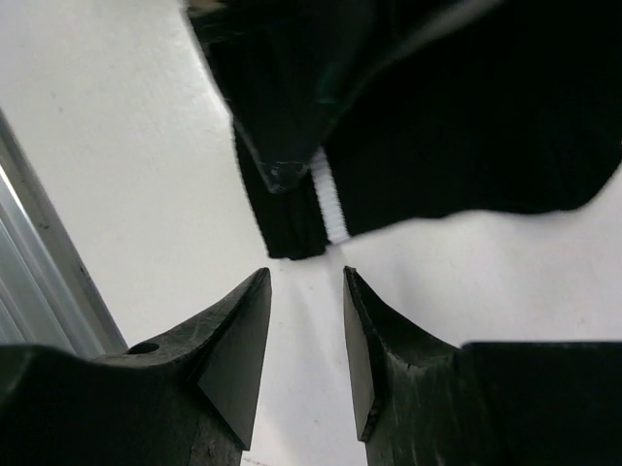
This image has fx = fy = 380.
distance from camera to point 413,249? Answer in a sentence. It's 199 millimetres away.
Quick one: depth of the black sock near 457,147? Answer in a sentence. The camera is 184 millimetres from the black sock near 457,147.
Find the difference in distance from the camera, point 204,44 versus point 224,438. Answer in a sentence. I'd say 35 millimetres.
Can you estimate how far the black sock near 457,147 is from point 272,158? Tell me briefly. Best guess: 89 millimetres.
